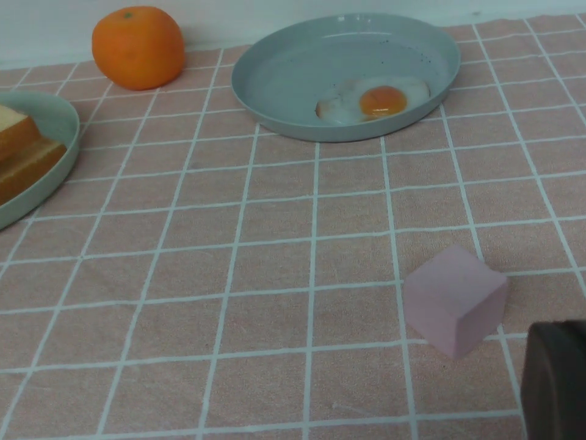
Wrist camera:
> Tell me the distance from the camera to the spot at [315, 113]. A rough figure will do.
44 cm
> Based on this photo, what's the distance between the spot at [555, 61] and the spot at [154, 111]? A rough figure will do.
34 cm
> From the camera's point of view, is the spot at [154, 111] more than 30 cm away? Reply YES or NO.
YES
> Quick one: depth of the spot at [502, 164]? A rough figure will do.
36 cm
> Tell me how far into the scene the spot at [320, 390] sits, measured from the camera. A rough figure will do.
26 cm
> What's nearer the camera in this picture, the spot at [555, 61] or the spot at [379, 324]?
The spot at [379, 324]
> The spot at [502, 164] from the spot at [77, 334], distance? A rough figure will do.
28 cm
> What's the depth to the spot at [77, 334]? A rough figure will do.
31 cm
